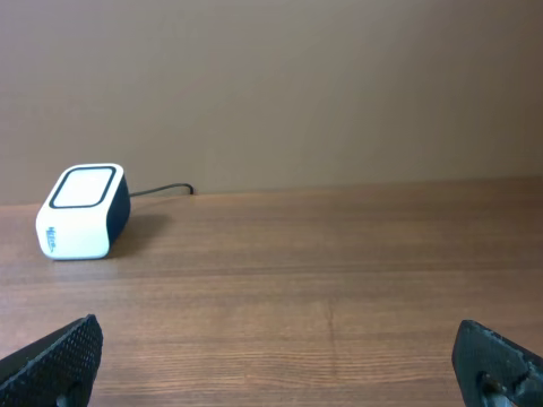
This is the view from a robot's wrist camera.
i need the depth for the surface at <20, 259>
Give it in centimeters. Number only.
47.8
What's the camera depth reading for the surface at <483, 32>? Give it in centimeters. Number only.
53.5
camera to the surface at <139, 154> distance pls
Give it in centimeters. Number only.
60.7
